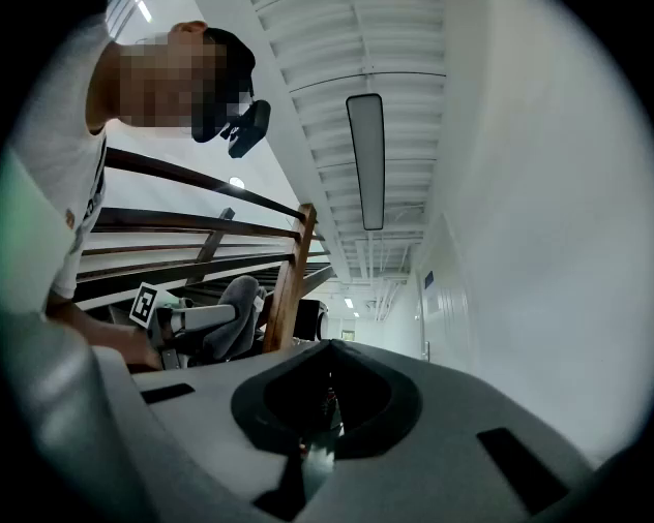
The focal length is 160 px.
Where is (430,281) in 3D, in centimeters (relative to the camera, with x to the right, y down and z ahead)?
(114.0, 22.0, 151.6)

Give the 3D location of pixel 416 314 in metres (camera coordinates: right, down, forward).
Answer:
(1.292, 0.772, 2.007)

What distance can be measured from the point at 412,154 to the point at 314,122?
0.94 m

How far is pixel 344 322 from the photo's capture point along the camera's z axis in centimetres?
480.3

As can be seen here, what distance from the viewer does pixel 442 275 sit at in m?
1.22

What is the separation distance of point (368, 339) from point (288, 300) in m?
4.24

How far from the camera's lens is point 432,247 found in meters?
1.48

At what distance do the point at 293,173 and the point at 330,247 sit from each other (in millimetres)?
1249

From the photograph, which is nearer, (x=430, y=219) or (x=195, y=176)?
(x=195, y=176)

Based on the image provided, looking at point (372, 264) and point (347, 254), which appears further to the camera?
point (347, 254)

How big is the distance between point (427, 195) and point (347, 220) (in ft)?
3.53

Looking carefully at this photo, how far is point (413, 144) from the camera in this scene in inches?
43.63

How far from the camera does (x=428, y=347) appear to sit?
1.42 meters

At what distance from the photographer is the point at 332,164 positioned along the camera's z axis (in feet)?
4.77

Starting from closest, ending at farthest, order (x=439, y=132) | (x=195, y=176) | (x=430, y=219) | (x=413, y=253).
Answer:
1. (x=195, y=176)
2. (x=439, y=132)
3. (x=430, y=219)
4. (x=413, y=253)

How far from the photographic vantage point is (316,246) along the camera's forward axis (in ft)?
9.12

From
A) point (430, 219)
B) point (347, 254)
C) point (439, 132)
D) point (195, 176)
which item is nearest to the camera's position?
point (195, 176)

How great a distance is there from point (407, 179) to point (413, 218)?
0.61 meters

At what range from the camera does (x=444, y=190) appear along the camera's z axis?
3.559 ft

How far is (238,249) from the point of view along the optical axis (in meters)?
2.43

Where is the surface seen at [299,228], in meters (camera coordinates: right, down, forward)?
(-0.260, -0.309, 1.454)

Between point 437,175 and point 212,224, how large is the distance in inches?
69.81

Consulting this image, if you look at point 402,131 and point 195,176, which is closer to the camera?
point 195,176
